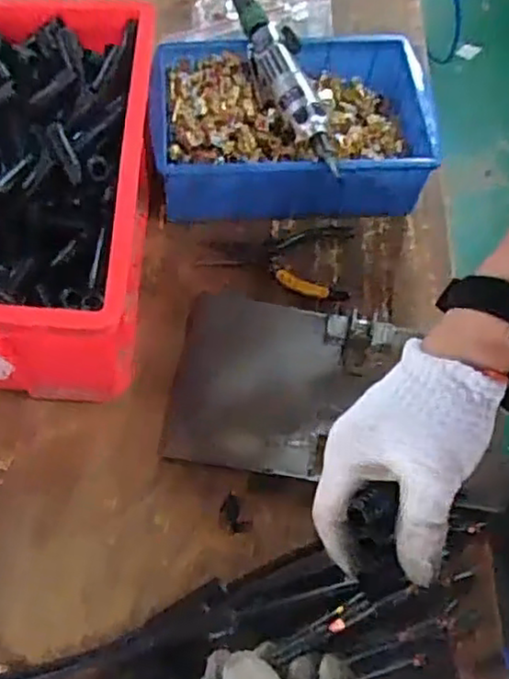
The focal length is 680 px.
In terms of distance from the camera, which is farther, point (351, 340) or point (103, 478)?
point (351, 340)

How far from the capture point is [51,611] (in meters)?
0.524

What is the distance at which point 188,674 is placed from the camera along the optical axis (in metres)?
0.465

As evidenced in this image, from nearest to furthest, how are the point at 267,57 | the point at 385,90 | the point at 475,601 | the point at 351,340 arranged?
the point at 475,601, the point at 351,340, the point at 267,57, the point at 385,90

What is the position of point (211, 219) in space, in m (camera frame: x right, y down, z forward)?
(-0.049, -0.132, 0.765)

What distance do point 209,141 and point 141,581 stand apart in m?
0.447

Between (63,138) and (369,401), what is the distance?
15.97 inches

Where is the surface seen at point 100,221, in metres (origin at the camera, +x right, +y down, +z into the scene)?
(-0.149, -0.112, 0.652)

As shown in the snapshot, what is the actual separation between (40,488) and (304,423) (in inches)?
9.77

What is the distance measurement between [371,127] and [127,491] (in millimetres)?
478

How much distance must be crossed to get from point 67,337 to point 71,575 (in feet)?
0.661

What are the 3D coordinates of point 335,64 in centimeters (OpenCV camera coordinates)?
(9.0, -31.5, 82.9)

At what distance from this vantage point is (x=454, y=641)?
534 mm

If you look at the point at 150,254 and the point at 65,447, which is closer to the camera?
the point at 65,447

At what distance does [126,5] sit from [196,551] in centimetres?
54.1

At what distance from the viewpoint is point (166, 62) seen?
30.77 inches

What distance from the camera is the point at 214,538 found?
0.575 m

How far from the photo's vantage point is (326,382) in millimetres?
654

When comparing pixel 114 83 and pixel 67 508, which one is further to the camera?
pixel 114 83

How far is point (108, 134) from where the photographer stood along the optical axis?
0.664 meters

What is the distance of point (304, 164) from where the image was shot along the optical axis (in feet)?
2.316

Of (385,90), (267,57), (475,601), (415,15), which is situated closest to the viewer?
(475,601)

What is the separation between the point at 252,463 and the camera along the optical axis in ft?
1.984
